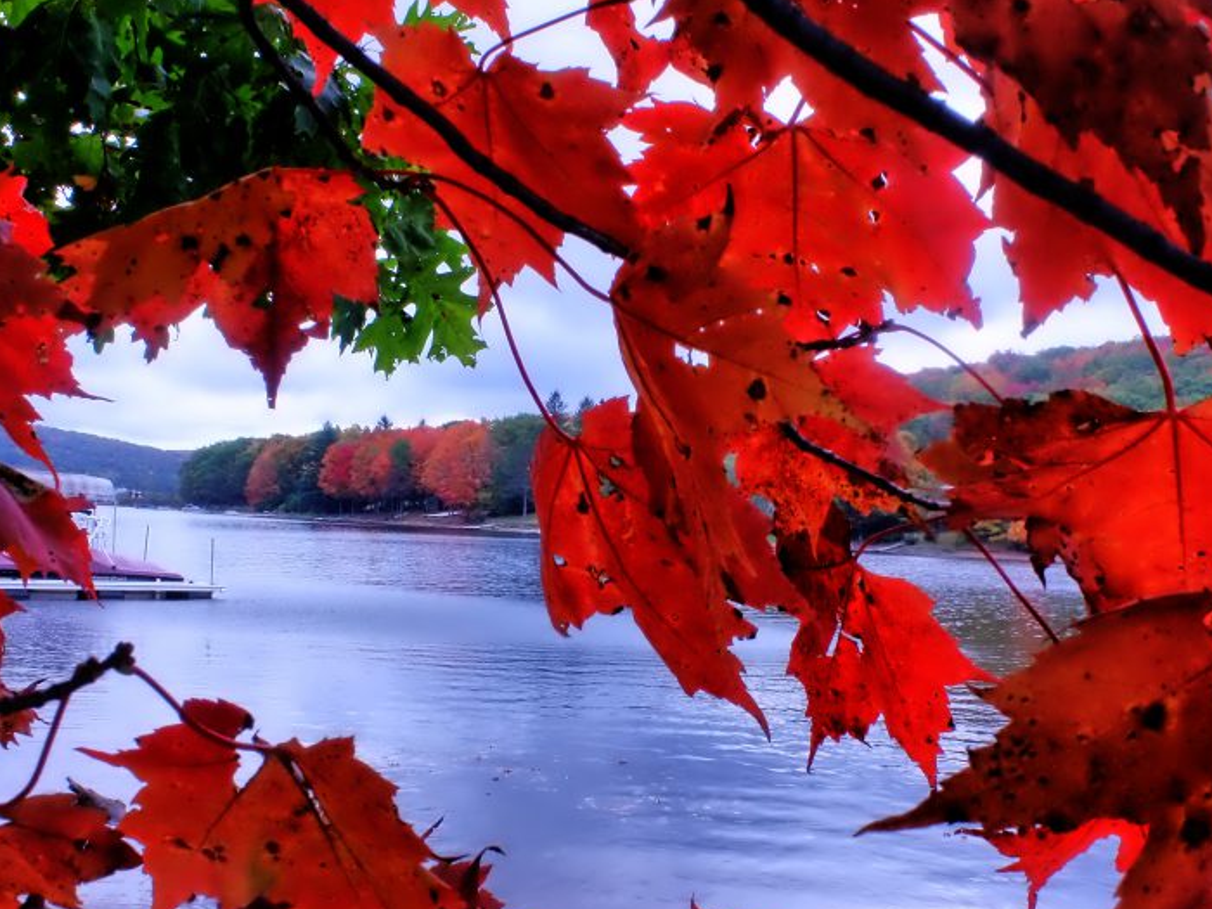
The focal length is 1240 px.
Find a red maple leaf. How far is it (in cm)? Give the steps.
Location: (238, 264)
Edge pixels: (71, 290), (373, 243)
Apparent size = √((373 - 71)² + (290 - 243)²) = 306 px
Actual size ≈ 9.0 cm
Depth = focal length × actual size / apparent size = 1240 × 9.0 / 306 = 36.5 cm
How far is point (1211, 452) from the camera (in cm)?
34.1
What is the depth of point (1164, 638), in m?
0.322
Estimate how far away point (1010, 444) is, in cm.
33.6
